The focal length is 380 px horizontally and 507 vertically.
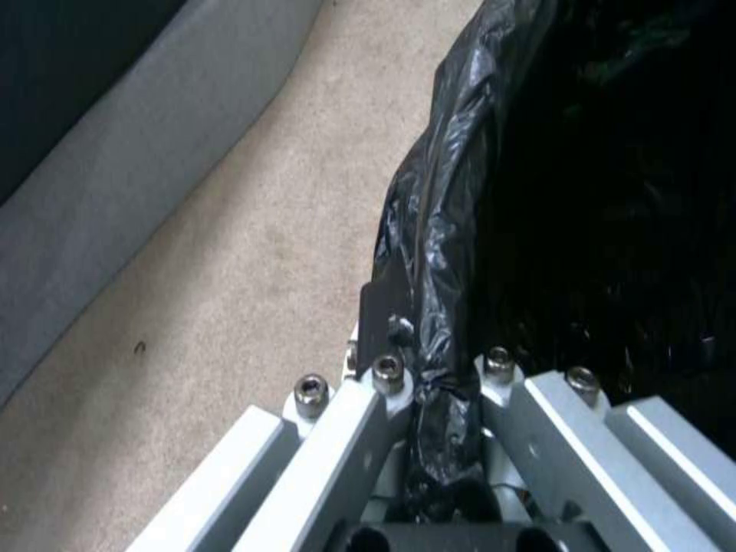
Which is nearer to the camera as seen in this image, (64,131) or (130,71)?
(64,131)

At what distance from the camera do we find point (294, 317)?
1.570 ft

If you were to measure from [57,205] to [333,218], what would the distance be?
0.362m

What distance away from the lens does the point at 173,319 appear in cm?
52.4

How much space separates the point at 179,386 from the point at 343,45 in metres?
0.575

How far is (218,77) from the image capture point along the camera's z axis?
609mm

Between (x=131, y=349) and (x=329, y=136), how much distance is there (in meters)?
0.386

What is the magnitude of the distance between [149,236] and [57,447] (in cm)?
26.0

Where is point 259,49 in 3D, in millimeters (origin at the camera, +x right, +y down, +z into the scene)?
(-193, -309, 666)

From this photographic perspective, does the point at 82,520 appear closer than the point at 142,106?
Yes

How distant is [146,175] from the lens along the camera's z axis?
567 millimetres

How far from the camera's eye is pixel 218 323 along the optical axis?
50.2cm

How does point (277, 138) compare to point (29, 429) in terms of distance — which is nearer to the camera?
point (29, 429)

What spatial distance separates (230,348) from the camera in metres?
0.479

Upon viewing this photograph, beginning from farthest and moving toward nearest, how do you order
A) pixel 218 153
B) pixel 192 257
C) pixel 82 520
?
pixel 218 153 > pixel 192 257 > pixel 82 520

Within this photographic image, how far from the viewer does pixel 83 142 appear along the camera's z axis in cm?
47.6

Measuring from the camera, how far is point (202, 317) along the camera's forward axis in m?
0.513

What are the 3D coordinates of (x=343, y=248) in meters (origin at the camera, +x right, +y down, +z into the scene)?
(-0.033, -0.032, 0.514)

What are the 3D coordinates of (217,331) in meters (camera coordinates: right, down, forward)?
(-0.200, 0.052, 0.496)

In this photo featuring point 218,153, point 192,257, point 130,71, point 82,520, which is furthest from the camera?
point 218,153

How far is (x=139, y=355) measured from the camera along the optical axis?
19.97 inches

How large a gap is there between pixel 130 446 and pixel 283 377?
0.644 ft

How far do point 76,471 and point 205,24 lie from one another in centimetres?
49.2
